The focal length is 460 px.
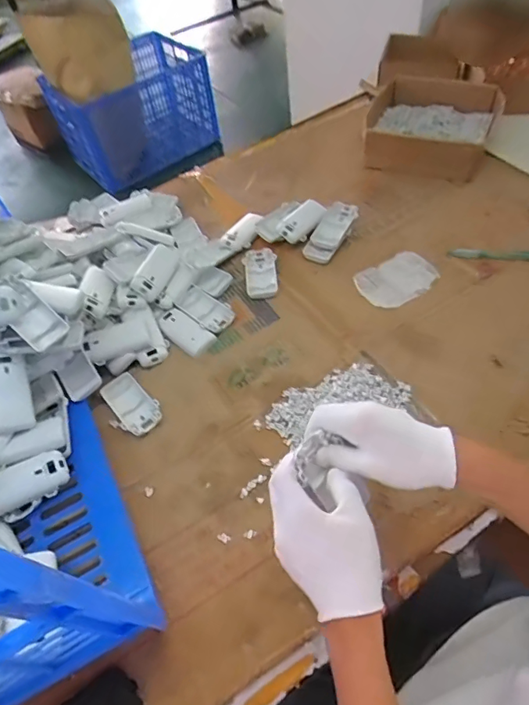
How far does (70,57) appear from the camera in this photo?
5.181 feet

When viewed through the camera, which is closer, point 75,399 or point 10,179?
point 75,399

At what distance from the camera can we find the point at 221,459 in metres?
0.550

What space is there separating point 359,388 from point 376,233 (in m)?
0.295

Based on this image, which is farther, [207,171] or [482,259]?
[207,171]

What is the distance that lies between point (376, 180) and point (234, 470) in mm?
540

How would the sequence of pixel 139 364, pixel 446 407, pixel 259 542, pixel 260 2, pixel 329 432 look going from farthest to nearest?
pixel 260 2 → pixel 139 364 → pixel 446 407 → pixel 259 542 → pixel 329 432

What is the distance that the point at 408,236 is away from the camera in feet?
2.402

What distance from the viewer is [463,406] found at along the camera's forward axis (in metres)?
0.551

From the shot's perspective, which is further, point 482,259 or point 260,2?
point 260,2

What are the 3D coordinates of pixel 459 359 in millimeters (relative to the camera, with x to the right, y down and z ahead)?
(245, 8, 581)

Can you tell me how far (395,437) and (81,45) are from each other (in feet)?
5.658

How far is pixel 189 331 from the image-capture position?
0.643 meters

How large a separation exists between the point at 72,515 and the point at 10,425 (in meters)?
0.121

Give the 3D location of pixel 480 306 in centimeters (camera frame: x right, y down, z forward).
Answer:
(29.2, -6.3, 62.7)

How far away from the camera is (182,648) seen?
0.446 m

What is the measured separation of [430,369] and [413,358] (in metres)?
0.024

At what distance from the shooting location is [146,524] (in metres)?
0.510

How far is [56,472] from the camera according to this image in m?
0.502

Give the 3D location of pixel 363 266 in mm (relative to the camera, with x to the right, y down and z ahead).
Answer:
(153, -133, 712)

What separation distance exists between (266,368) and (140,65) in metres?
1.883

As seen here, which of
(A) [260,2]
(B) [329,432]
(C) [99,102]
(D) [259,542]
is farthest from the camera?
(A) [260,2]

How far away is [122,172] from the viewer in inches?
69.94
